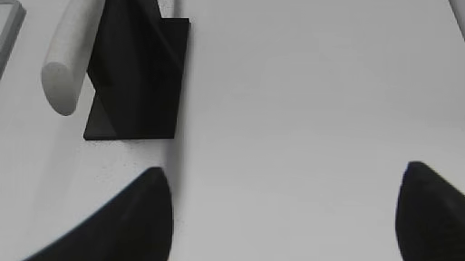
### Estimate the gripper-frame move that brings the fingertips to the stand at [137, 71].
left: 13.0 centimetres, down: 6.2 centimetres, forward: 28.3 centimetres

